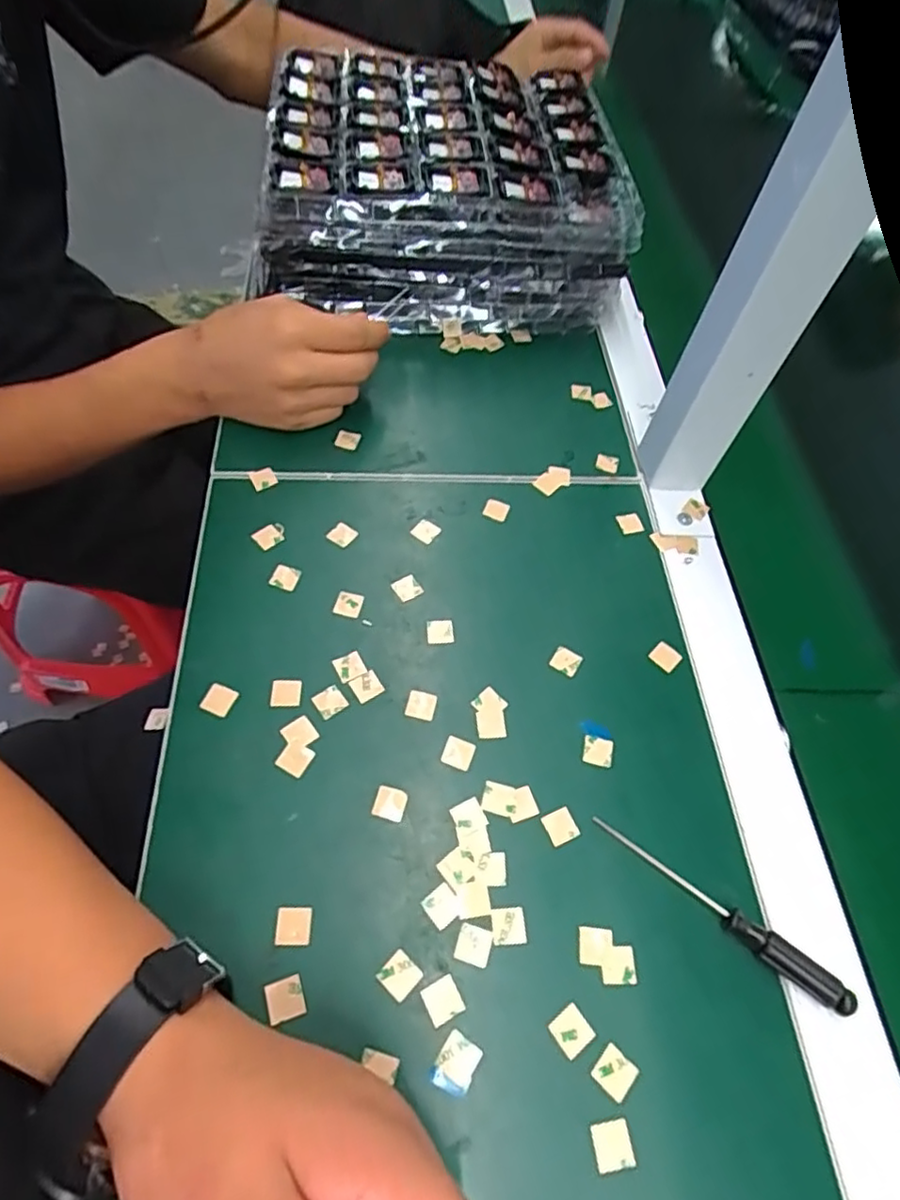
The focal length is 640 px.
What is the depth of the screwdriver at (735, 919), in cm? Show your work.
Edge pixels: (592, 817), (856, 1012)
Real size across the view ≈ 15.7 cm
Size in pixels = sqrt((856 - 592)^2 + (1012 - 817)^2) = 328 px
Distance from the camera = focal length * real size / size in pixels = 640 * 15.7 / 328 = 30.6 cm
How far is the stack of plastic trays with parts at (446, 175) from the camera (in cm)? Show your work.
Edge pixels: (260, 202), (642, 202)
Real size across the view ≈ 32.4 cm
Size in pixels = 642 - 260 = 382 px
Distance from the camera = focal length * real size / size in pixels = 640 * 32.4 / 382 = 54.3 cm
